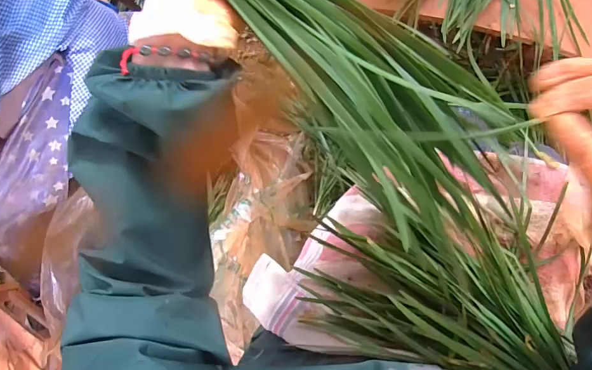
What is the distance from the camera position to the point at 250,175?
654mm

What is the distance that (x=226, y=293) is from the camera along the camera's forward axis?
598 millimetres

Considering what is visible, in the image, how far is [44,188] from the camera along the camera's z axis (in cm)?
59.2

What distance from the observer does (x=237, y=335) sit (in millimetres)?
605

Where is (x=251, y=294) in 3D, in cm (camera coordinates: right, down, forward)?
(-5.9, 13.9, 48.5)

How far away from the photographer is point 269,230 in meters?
0.645

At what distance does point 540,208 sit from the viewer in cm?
36.1

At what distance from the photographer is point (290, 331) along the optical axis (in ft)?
1.356

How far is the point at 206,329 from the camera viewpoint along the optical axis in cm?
28.6

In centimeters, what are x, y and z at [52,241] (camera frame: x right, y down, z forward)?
(-46.4, 8.6, 62.7)

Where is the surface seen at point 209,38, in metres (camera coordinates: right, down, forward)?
(-0.058, -0.097, 0.240)

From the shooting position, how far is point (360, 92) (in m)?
0.244
